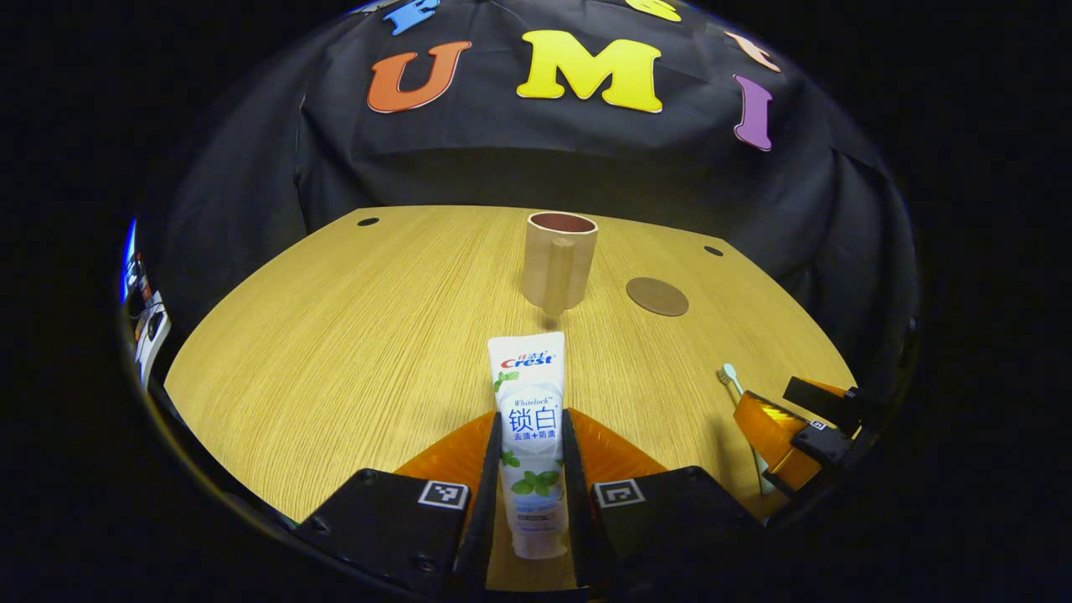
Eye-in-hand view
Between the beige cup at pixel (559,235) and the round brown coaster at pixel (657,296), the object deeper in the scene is the round brown coaster.
